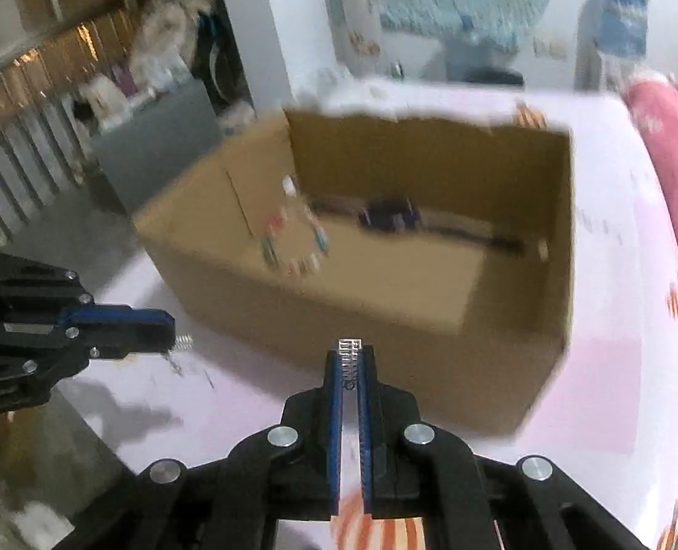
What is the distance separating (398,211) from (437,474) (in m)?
0.33

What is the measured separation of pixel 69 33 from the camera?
159.8 centimetres

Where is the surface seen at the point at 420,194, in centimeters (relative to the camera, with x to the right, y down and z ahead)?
(8.3, -8.2, 37.6)

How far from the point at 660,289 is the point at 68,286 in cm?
42.8

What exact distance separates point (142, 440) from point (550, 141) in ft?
1.37

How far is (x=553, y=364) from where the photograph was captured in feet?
0.46

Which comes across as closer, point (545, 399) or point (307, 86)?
point (545, 399)

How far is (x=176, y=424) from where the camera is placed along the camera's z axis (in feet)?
0.87

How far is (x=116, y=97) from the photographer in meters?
1.48

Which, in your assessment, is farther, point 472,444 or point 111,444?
point 111,444

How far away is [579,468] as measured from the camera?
0.577 ft

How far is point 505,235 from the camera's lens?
340 mm

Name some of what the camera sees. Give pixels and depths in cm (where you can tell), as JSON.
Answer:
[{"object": "table", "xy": [622, 355], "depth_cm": 21.4}, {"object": "colourful bead bracelet", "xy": [295, 244]}, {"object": "open cardboard box", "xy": [350, 305], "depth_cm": 17.8}]

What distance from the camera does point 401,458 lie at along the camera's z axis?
7.7 cm

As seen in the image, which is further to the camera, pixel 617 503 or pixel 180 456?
pixel 180 456

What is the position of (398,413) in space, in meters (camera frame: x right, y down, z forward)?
(0.015, 0.036, 0.095)

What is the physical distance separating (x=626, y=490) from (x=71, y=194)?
257.8 centimetres

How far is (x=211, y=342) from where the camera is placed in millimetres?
320
